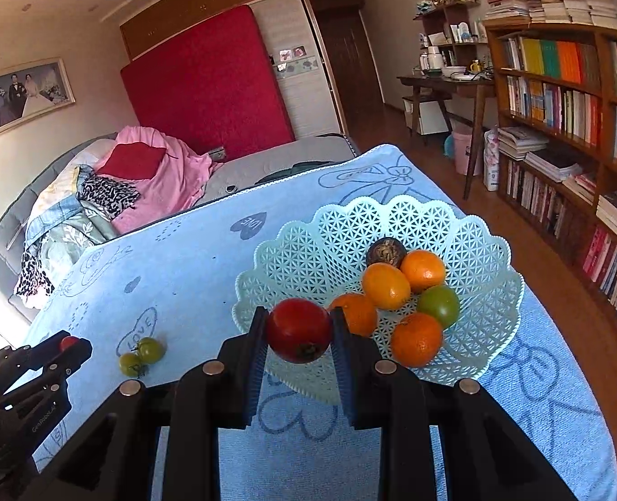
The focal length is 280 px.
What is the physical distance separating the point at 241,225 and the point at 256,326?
0.350 meters

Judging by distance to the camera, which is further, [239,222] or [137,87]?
[137,87]

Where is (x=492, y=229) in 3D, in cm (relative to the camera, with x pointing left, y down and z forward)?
(-101.4, -11.4, 128.9)

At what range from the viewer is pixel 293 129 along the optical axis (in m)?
3.072

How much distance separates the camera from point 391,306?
20.8 cm

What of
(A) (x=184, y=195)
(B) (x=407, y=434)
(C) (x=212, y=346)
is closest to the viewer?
(B) (x=407, y=434)

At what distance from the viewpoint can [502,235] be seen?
48.01 inches

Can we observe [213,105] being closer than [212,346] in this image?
No

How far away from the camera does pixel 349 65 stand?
433.5 centimetres

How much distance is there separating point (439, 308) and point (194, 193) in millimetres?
1812

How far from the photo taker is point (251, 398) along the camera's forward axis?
72 millimetres

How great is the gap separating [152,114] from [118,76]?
753mm

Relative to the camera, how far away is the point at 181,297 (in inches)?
12.90

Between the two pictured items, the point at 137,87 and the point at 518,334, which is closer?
the point at 518,334

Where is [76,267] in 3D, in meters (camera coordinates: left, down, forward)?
(0.567, 0.045, 0.506)

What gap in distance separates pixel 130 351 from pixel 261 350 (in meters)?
0.273

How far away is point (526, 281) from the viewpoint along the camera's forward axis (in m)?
0.952

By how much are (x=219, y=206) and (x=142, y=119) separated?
3.240 meters

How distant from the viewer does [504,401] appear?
132 mm

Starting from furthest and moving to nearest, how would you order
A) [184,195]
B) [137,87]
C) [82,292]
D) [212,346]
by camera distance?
[137,87] → [184,195] → [82,292] → [212,346]

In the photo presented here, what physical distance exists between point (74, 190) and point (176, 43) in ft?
7.674

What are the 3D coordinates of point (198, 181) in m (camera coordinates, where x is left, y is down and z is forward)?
(0.808, -0.508, 1.893)

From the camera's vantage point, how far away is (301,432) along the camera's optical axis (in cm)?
16.3
